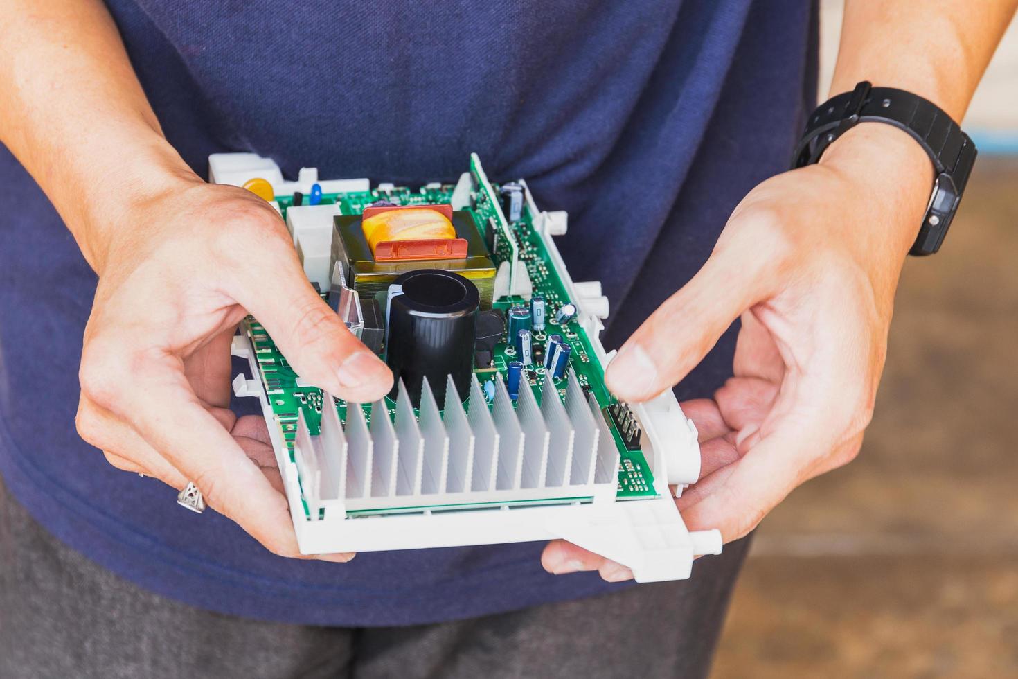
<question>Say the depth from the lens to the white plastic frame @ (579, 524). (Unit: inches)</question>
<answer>24.0 in</answer>
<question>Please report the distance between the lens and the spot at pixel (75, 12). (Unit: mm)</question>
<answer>683 mm</answer>
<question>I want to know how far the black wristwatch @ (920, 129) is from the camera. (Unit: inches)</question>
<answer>27.9 in</answer>
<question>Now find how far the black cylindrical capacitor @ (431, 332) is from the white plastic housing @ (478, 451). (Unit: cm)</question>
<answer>4.6 cm</answer>
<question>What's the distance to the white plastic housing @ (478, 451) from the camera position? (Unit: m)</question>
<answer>0.615 m</answer>
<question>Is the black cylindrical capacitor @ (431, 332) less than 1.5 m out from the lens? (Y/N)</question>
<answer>Y</answer>
